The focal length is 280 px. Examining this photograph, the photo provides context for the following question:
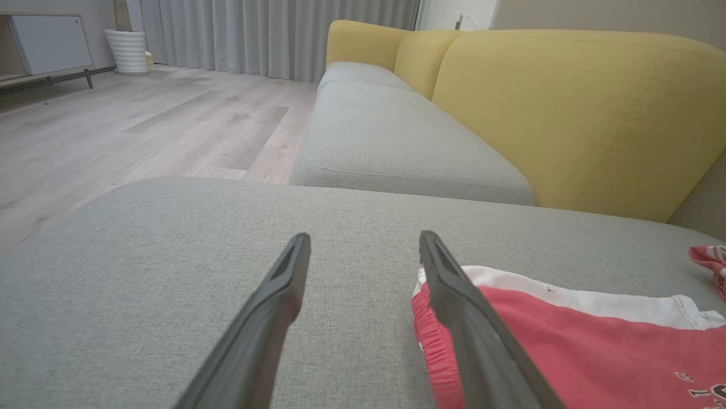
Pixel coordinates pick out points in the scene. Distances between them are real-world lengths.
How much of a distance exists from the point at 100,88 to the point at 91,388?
2.843m

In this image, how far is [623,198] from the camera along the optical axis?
1.884 ft

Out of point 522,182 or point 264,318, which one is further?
point 522,182

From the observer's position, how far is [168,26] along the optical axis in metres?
3.000

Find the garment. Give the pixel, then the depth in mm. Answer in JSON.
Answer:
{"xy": [566, 336], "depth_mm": 176}

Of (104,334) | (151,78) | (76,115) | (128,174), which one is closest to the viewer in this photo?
(104,334)

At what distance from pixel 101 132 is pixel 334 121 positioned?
1394 mm

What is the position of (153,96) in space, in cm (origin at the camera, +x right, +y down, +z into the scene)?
(-154.9, -89.2, 199.8)

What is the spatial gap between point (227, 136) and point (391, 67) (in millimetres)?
1697

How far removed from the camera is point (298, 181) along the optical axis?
0.590 metres

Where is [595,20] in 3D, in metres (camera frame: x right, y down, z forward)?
(0.791, -0.667, 0.893)

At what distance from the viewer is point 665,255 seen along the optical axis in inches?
14.24

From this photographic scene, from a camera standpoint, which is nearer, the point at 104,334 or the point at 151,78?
the point at 104,334

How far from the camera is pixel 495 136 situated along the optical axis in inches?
34.31

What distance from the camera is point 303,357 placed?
0.609 feet

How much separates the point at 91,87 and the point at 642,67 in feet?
9.980

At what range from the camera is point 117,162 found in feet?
3.690

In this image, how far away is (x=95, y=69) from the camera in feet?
7.668
